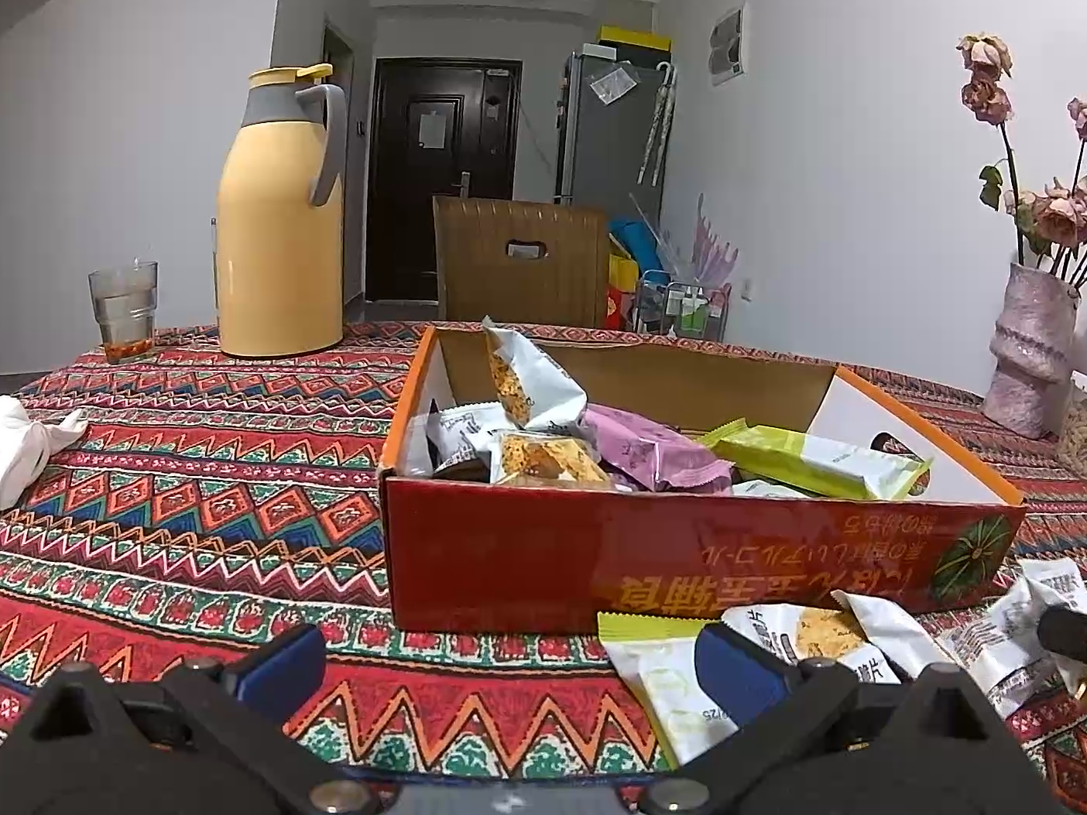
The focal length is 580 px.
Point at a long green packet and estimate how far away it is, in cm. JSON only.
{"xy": [811, 463], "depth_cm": 29.3}
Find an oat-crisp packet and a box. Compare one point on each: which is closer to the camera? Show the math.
Oat-crisp packet: pixel (540, 396), depth ≈ 25.9 cm
Box: pixel (480, 557), depth ≈ 20.6 cm
Depths: 20.6 < 25.9
Closer: box
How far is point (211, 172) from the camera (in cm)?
219.8
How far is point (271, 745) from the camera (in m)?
0.07
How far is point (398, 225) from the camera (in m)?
4.44
